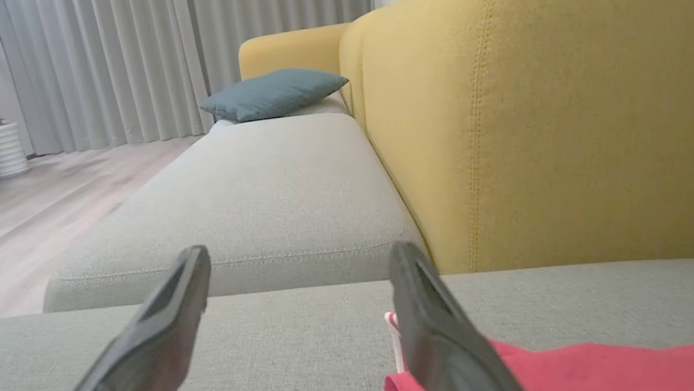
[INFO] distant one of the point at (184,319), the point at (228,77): point at (228,77)
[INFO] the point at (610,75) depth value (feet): 1.5
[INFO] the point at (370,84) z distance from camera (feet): 4.4
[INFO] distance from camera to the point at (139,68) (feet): 11.6
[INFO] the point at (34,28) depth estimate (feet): 11.1
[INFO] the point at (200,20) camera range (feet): 11.5
